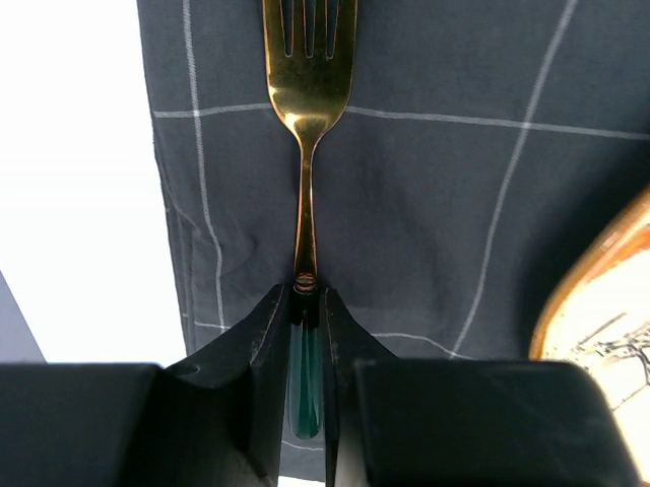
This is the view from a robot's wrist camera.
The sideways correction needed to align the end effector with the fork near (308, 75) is 0.2 centimeters right.
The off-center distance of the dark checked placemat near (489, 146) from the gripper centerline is 5.4 centimeters right.
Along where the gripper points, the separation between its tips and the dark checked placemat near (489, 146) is 1.5 centimeters.
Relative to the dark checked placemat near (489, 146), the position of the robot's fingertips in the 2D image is lower.
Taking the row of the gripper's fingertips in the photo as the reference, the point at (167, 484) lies below it.
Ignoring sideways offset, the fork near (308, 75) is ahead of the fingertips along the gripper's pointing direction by 2.0 centimeters.
